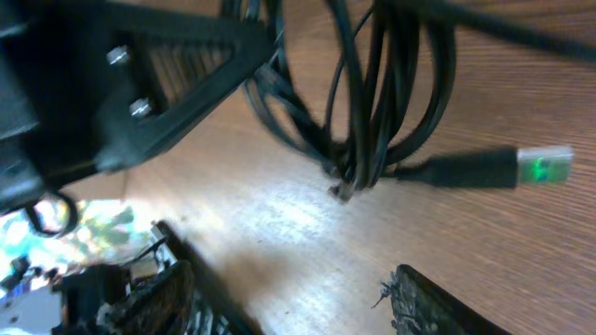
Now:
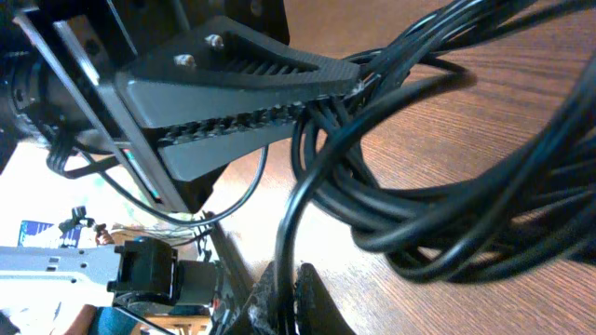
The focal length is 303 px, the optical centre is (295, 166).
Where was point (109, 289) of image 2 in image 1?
[54, 333]
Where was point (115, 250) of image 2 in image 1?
[53, 290]
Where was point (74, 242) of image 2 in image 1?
[25, 298]
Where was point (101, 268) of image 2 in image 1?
[37, 315]
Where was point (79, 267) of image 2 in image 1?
[8, 323]
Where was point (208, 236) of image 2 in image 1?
[163, 245]
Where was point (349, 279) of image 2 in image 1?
[308, 244]
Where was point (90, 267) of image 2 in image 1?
[24, 318]
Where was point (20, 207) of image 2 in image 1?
out of view
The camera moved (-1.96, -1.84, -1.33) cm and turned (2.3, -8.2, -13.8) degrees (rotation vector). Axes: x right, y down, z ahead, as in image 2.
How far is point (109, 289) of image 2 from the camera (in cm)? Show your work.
Same point in image 1: (54, 333)
Lens distortion: small
Corrected for the turn = (54, 333) rotated by (-2.3, 8.2, 13.8) degrees = (84, 278)
Shift in x = 84 − 109 = -25 px
Pixels from centre = 84 − 295 = -211 px
Depth = (focal length × move right − pixels from centre × move ahead) / shift = (303 × (-1.96) − (-211) × (-1.33)) / (-25) = (-593.88 − 280.63) / (-25) = -874.51 / (-25) = 35.0 cm
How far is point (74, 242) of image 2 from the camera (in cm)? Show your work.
Same point in image 1: (25, 298)
Lens distortion: small
Corrected for the turn = (25, 298) rotated by (-2.3, 8.2, 13.8) degrees = (70, 240)
Shift in x = 70 − 74 = -4 px, too small to triangulate
Depth ≈ 191.7 cm
